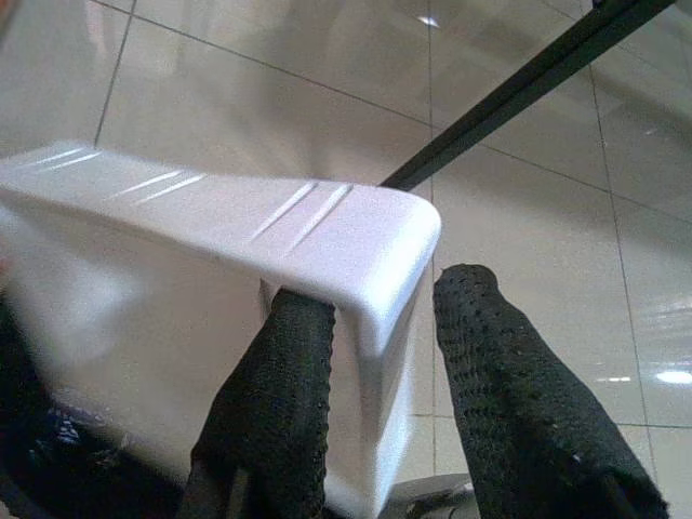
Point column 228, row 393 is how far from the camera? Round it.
0.07m.
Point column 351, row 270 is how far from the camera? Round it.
0.09m.
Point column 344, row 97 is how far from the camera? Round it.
0.71m.
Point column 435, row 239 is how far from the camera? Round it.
0.11m.
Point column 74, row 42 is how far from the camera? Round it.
0.54m.
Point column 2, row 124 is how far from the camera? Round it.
0.49m.
